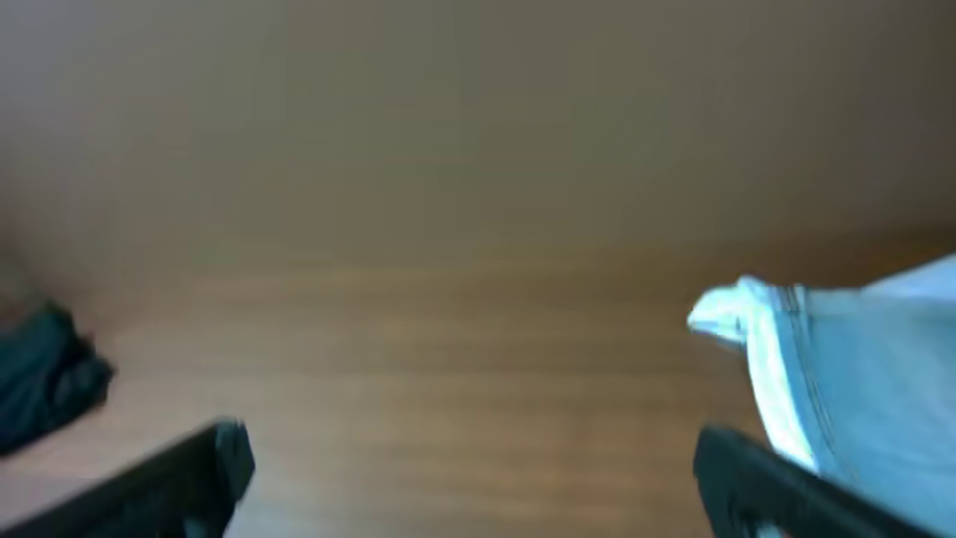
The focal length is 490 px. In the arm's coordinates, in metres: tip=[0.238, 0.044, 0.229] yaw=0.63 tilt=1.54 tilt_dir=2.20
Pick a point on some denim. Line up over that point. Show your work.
Denim: at (882, 390)
Where the gripper would land: below the picture
Error right in the picture ≈ 0.272 m
Error up in the picture ≈ 0.214 m
Picture right, in the arm's axes = (cos(yaw), sin(yaw)) = (cos(0.63), sin(0.63)) = (0.808, 0.589)
Picture up, in the arm's axes = (-sin(yaw), cos(yaw)) = (-0.589, 0.808)
Move = error right × picture right + error up × picture up = 0.272 × (0.808, 0.589) + 0.214 × (-0.589, 0.808) = (0.094, 0.333) m
New position = tip + move = (0.238, 0.044) + (0.094, 0.333) = (0.332, 0.377) m
Distance to move = √(0.094² + 0.333²) = 0.346 m
Already lined up (within 0.02 m)? 0.346 ≥ 0.02, so no
